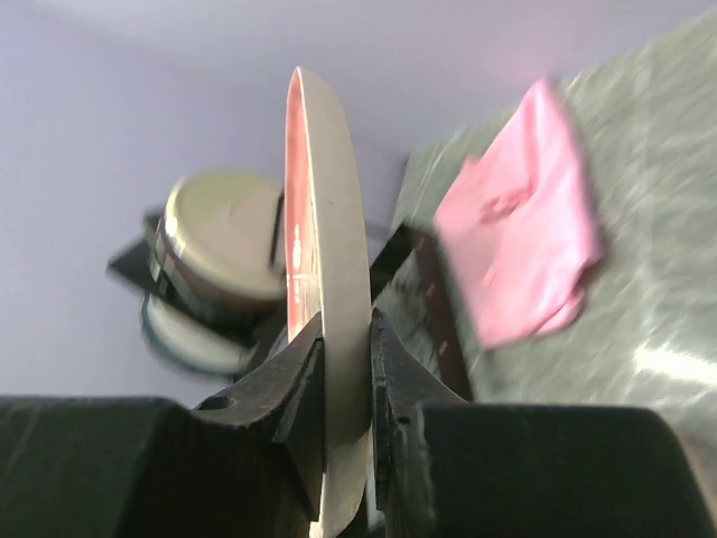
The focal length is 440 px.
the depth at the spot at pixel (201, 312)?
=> Roughly 0.526 m from the viewpoint.
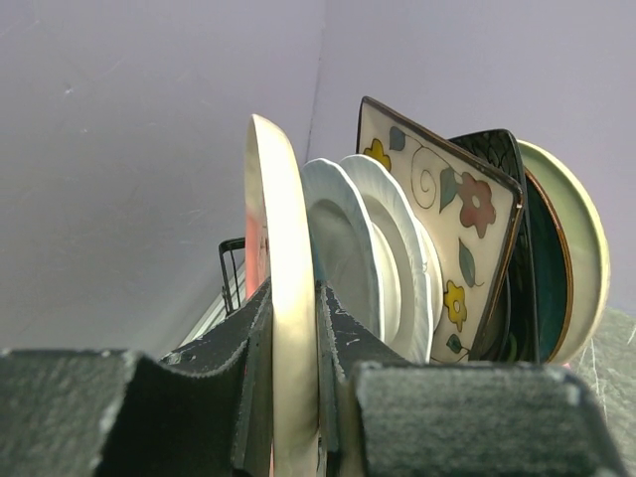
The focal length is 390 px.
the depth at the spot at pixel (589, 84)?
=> Roughly 0.485 m from the viewpoint.
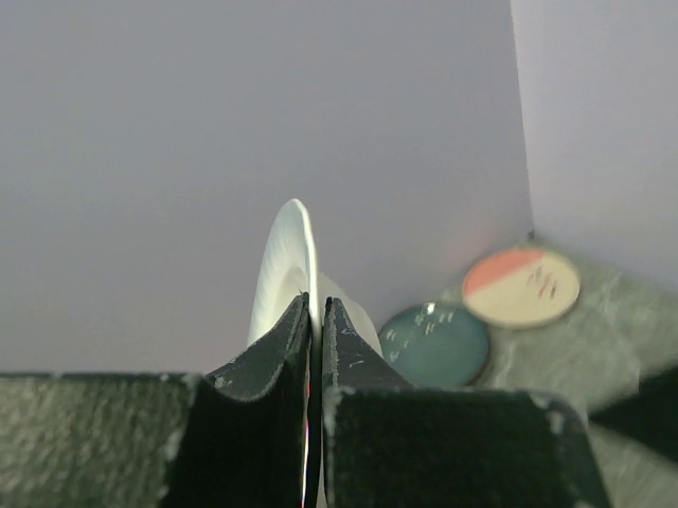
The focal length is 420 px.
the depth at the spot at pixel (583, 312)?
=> Roughly 0.717 m from the viewpoint.
